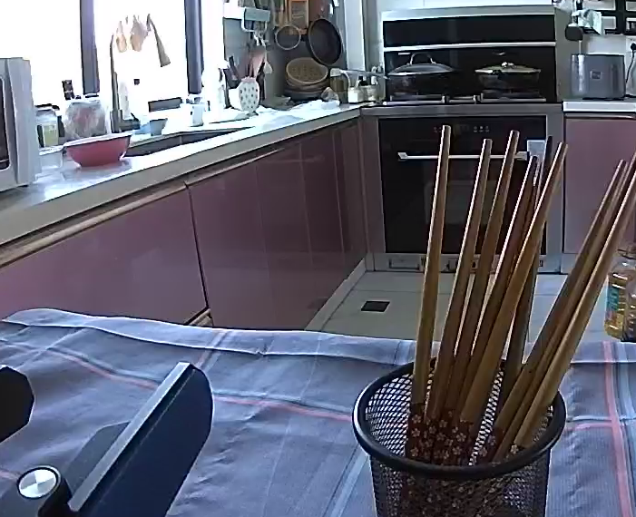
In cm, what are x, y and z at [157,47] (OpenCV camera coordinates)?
(-49.9, -60.4, 152.6)

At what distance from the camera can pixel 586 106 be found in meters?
2.050

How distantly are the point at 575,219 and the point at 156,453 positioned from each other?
2438 mm

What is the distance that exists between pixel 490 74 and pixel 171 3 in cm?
145.7

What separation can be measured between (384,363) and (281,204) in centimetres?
137.4

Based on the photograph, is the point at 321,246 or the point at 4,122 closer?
the point at 4,122

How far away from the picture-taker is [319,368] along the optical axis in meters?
0.430

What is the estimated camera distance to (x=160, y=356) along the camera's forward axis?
47.6cm

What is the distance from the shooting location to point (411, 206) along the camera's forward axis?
248.7cm

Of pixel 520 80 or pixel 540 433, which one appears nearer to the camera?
pixel 540 433

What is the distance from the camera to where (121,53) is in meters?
1.542

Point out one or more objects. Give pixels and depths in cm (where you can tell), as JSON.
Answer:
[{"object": "wooden chopsticks", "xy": [503, 256], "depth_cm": 25.2}, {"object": "black mesh holder", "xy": [463, 492]}]

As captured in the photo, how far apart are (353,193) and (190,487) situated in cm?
222.8

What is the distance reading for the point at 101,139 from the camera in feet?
3.882

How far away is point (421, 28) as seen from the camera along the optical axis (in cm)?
260.6

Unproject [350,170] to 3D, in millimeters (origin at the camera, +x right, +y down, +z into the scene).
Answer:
(142, -385, 2444)

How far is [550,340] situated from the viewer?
22.4cm

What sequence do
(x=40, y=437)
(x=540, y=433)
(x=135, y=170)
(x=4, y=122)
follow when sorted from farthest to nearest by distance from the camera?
(x=135, y=170)
(x=4, y=122)
(x=40, y=437)
(x=540, y=433)
